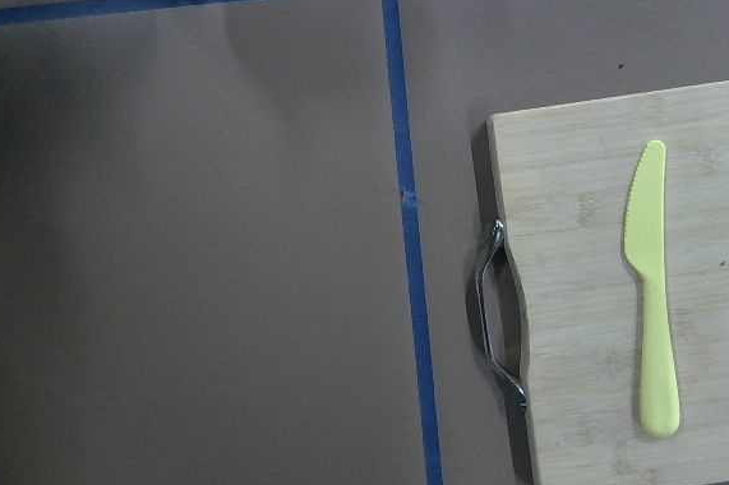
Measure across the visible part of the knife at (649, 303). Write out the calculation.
Actual span: about 17.1 cm
Edges: (641, 153), (657, 437)
Apparent span = sqrt((657 - 641)^2 + (437 - 153)^2) = 284 px
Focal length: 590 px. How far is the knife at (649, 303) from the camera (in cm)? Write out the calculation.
Distance = focal length * actual span / apparent span = 590 * 17.1 / 284 = 35.5 cm
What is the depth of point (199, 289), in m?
0.367
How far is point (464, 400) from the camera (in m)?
0.367
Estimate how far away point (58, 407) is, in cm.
36.8
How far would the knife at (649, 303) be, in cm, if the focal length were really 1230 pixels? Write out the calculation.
Distance = focal length * actual span / apparent span = 1230 * 17.1 / 284 = 74.1 cm
